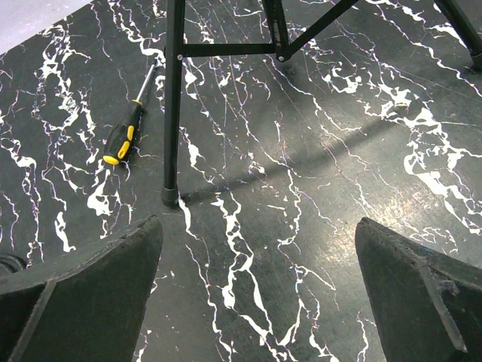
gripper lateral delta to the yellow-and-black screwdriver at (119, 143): Left 16 cm
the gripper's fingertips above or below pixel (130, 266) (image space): Above
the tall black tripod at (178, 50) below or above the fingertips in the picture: Above
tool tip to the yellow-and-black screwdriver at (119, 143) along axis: 19 cm
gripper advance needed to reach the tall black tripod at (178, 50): 16 cm
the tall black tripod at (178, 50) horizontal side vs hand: Left
